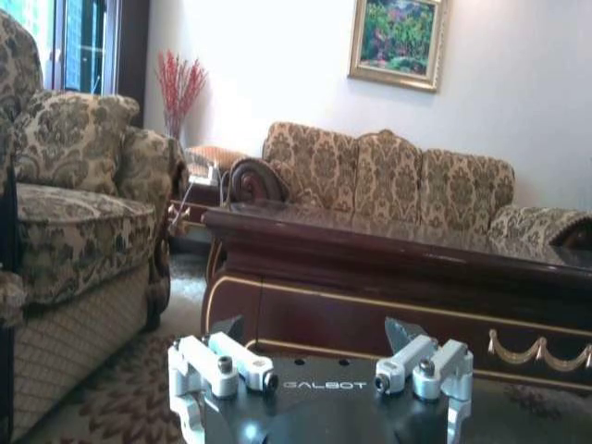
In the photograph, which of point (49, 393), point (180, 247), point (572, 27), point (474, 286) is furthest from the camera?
point (572, 27)

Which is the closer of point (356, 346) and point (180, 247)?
point (356, 346)

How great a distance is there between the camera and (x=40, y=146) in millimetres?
1114

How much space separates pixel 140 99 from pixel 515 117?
11.003ft

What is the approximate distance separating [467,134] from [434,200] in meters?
0.726

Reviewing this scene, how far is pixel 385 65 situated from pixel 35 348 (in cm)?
274.7

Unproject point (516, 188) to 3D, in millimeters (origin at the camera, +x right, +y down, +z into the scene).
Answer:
(1971, -258, 2717)

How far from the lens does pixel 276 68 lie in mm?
2693

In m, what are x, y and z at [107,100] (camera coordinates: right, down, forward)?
(-0.809, -0.395, 1.248)

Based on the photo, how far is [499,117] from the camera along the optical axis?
8.863 ft

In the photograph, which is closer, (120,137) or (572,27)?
(120,137)

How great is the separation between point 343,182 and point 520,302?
1.791 meters

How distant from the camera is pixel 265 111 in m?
2.710

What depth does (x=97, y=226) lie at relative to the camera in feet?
2.749

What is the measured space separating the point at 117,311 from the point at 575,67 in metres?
3.740

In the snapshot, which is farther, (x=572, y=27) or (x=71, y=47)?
(x=572, y=27)

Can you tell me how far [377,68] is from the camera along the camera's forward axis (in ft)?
8.823

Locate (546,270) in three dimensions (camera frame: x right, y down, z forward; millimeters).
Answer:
(516, 70, 626)

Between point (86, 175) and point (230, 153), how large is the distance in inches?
50.58

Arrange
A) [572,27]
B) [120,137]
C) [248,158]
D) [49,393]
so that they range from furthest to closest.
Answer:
1. [572,27]
2. [248,158]
3. [120,137]
4. [49,393]

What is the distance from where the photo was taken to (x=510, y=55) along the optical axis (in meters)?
2.678

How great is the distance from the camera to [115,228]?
914mm

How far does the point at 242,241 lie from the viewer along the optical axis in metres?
0.628
